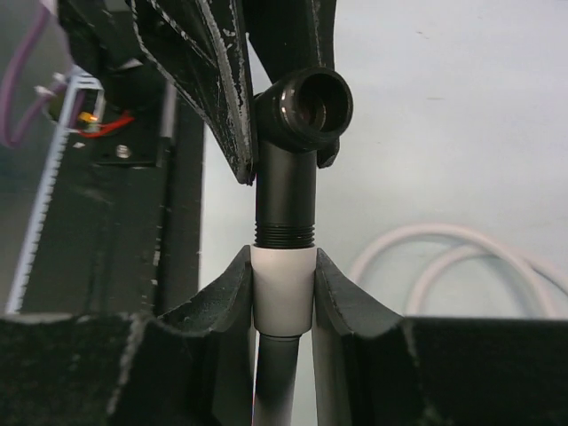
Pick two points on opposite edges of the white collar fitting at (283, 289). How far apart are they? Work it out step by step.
Real span ≈ 3.0 cm
Opposite edges: (282, 336), (284, 249)
Span in pixels = √((284 − 282)² + (336 − 249)²) = 87 px
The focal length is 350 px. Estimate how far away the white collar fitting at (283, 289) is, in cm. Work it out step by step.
Distance from the camera = focal length × real span / span in pixels = 350 × 3.0 / 87 = 12.1 cm
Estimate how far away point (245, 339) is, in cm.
9.7
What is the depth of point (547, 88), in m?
0.506
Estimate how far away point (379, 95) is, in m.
0.469
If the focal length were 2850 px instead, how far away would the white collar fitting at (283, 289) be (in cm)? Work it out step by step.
Distance from the camera = focal length × real span / span in pixels = 2850 × 3.0 / 87 = 98.3 cm
